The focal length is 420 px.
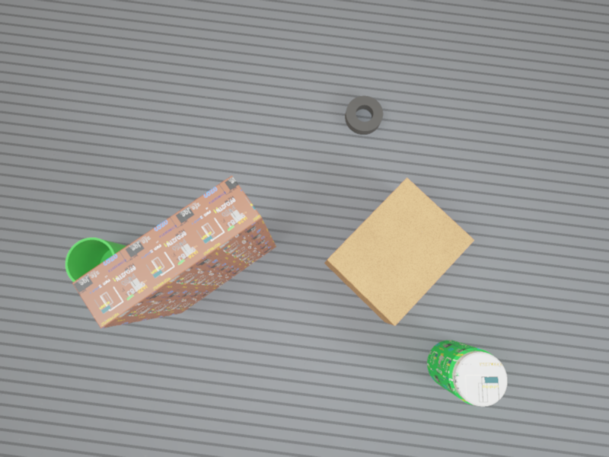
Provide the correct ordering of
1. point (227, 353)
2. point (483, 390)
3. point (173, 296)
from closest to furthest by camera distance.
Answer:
point (173, 296)
point (483, 390)
point (227, 353)

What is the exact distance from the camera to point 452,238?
2.195 feet

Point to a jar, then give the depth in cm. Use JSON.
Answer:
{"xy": [467, 372], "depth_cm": 59.3}

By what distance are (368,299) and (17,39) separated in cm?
80.5

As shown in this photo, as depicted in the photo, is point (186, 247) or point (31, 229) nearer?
point (186, 247)

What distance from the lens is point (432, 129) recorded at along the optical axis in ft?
2.568

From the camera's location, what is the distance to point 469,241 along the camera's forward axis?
0.669 meters

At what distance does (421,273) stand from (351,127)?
0.957 ft

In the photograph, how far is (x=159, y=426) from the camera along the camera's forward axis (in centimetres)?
70.2

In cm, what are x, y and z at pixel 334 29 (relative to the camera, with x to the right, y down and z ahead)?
(5.7, -38.0, 81.0)

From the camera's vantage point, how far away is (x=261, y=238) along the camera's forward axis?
570mm

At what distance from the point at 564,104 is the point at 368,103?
0.372m

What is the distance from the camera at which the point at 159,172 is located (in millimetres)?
764

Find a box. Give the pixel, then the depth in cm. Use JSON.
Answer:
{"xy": [178, 260], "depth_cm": 44.3}

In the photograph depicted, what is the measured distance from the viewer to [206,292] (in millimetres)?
692

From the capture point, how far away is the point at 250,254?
637 millimetres

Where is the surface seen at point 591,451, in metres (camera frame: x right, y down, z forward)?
(0.476, 0.370, 0.704)

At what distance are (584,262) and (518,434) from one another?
0.318m

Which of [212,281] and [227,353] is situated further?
[227,353]
